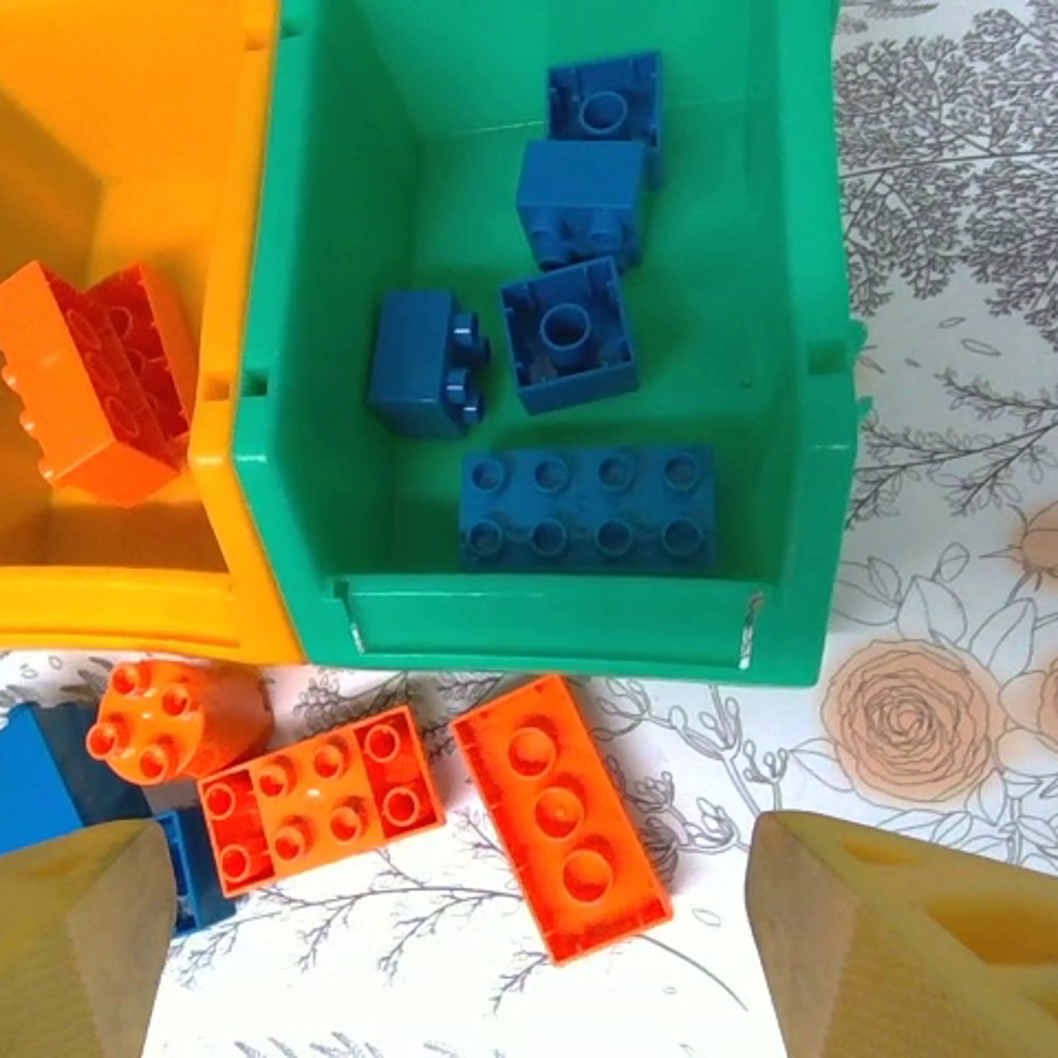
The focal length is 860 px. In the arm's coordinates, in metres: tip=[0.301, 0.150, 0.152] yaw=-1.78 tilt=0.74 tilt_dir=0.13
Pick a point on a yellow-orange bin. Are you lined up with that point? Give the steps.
Yellow-orange bin: pixel (69, 602)
Where the gripper would land if lowered straight down: (604, 796)
Error right in the picture: about -0.135 m
Error up in the picture: about 0.051 m
Picture right, in the arm's axes = (cos(yaw), sin(yaw)) = (cos(-1.78), sin(-1.78)) = (-0.208, -0.978)
Picture up, in the arm's axes = (-sin(yaw), cos(yaw)) = (0.978, -0.208)
Move = error right * picture right + error up * picture up = -0.135 * (-0.208, -0.978) + 0.051 * (0.978, -0.208) = (0.078, 0.121) m
New position = tip + move = (0.301, 0.150) + (0.078, 0.121) = (0.379, 0.271) m
Distance to move = sqrt(0.078^2 + 0.121^2) = 0.144 m
Lined up (within 0.02 m)? 0.144 >= 0.02, so no
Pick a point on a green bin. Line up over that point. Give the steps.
Green bin: pixel (534, 618)
Where the gripper would land if lowered straight down: (604, 796)
Error right in the picture: about -0.009 m
Error up in the picture: about 0.040 m
Picture right, in the arm's axes = (cos(yaw), sin(yaw)) = (cos(-1.78), sin(-1.78)) = (-0.208, -0.978)
Picture up, in the arm's axes = (-sin(yaw), cos(yaw)) = (0.978, -0.208)
Move = error right * picture right + error up * picture up = -0.009 * (-0.208, -0.978) + 0.040 * (0.978, -0.208) = (0.041, 0.000) m
New position = tip + move = (0.301, 0.150) + (0.041, 0.000) = (0.342, 0.150) m
Distance to move = sqrt(0.041^2 + 0.000^2) = 0.041 m
Already lined up (within 0.02 m)? 0.041 >= 0.02, so no
